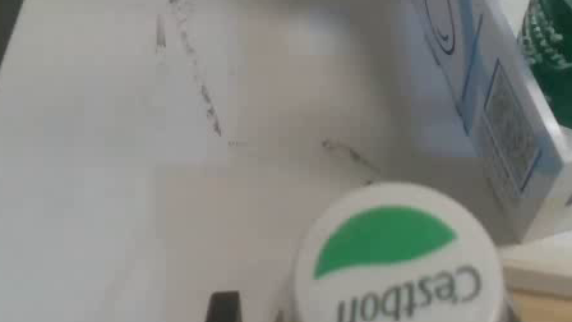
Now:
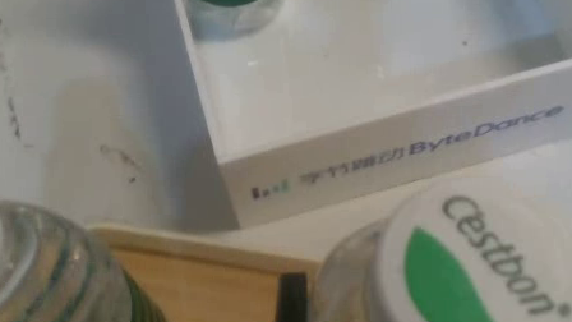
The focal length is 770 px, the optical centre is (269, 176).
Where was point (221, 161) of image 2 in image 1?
[569, 158]
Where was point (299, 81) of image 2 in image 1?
hidden
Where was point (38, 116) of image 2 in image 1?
[240, 107]
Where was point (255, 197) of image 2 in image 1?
[568, 203]
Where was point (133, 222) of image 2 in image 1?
hidden
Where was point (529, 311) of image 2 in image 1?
out of view
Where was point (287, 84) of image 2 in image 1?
hidden
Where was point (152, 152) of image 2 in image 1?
[389, 148]
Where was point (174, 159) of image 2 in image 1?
[418, 156]
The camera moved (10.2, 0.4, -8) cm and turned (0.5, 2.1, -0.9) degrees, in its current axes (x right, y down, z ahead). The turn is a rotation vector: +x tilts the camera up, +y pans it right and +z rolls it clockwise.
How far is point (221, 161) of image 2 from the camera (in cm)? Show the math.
Same point in image 1: (569, 158)
Lens distortion: small
Without the rotation = (569, 158) rotated by (-0.5, -2.1, 0.9) degrees = (537, 169)
Parallax in x = 537 − 221 = 316 px
Pixels from centre = 537 − 269 = 268 px
Depth = (focal length × move right − pixels from centre × move ahead) ÷ parallax = (770 × 10.2 − 268 × (-8)) ÷ 316 = (7854 − (-2144)) ÷ 316 = 9998 ÷ 316 = 31.6 cm
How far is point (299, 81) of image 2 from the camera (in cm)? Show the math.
Same point in image 1: hidden, so can't triangulate
Depth ≈ 42.2 cm
